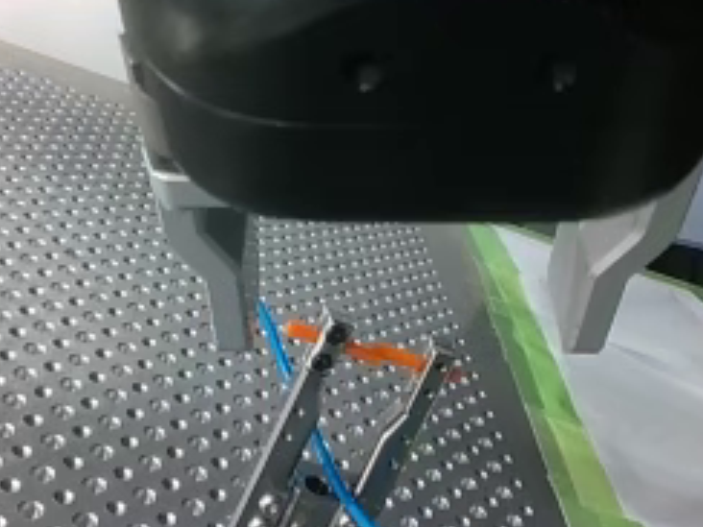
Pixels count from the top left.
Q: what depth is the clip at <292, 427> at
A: 18.7 centimetres
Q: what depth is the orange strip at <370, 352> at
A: 18.5 centimetres
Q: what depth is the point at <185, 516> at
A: 34.7 centimetres
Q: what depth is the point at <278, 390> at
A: 45.2 centimetres
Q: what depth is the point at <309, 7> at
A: 7.3 centimetres
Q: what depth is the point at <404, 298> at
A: 60.9 centimetres
